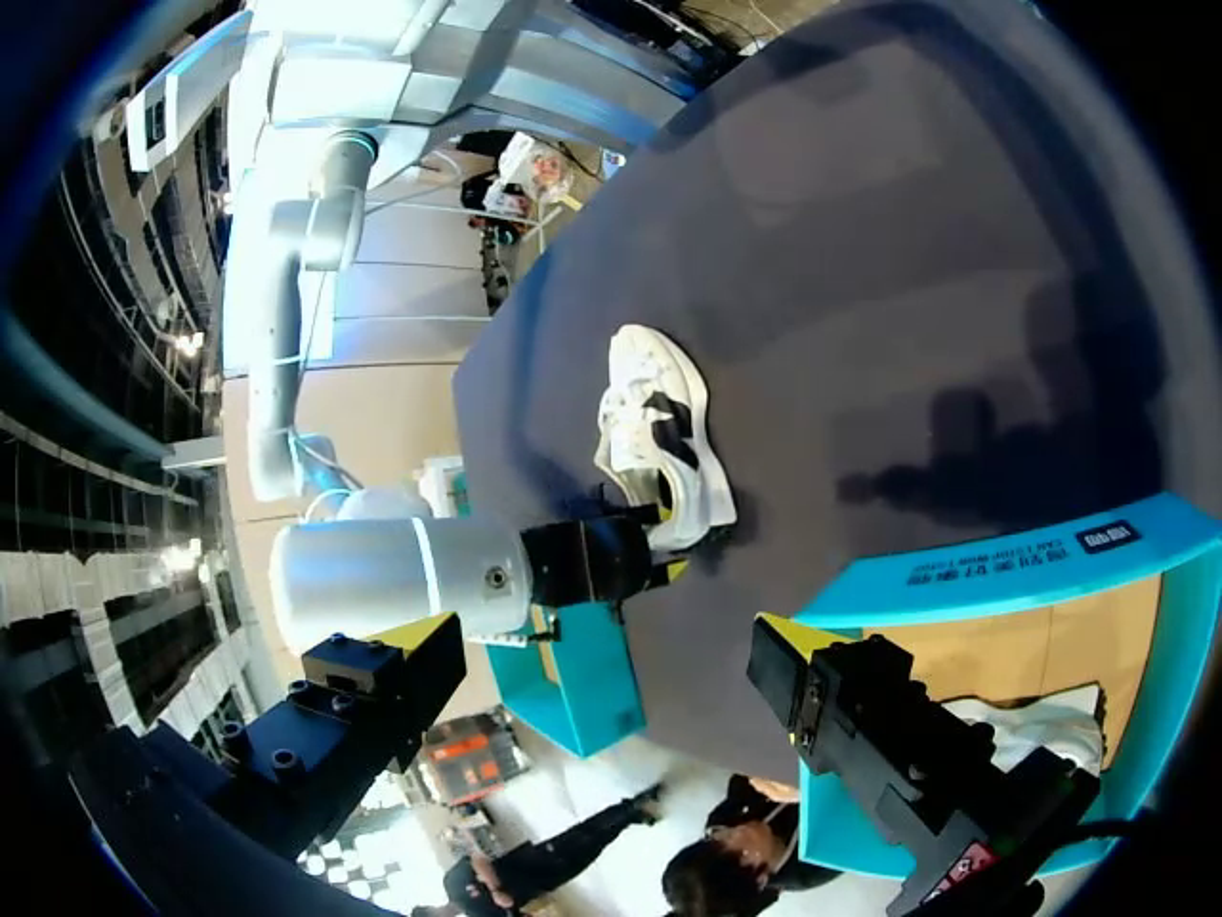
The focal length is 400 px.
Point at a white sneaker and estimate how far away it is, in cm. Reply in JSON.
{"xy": [655, 453], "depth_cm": 41.9}
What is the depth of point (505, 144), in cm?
200.5
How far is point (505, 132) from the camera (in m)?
1.91
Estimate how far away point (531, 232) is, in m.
2.24
